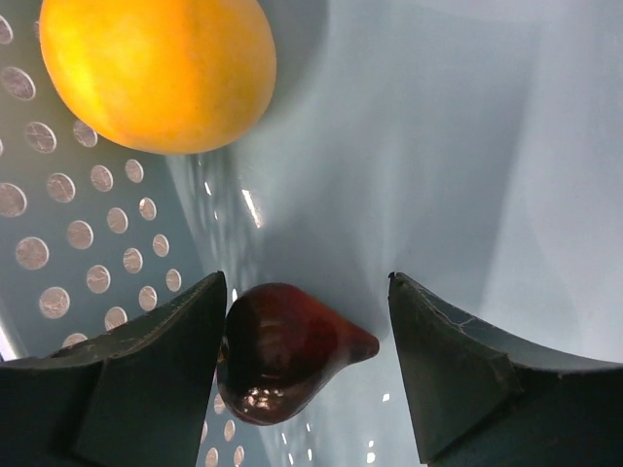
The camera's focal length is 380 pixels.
Horizontal move in the image needed to bring the yellow fruit seen at (167, 77) to the red fruit seen at (286, 342): right.
The vertical direction in the picture that takes the red fruit seen at (286, 342) to the yellow fruit seen at (167, 77) is up.
